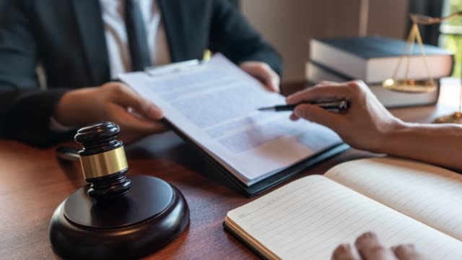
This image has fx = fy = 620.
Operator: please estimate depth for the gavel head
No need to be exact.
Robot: 65 cm
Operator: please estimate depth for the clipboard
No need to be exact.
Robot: 76 cm
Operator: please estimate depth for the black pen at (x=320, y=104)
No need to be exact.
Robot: 83 cm
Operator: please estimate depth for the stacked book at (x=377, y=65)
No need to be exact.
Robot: 101 cm
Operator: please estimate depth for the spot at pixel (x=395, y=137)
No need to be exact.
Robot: 78 cm
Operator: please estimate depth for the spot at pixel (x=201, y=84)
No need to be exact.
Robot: 92 cm
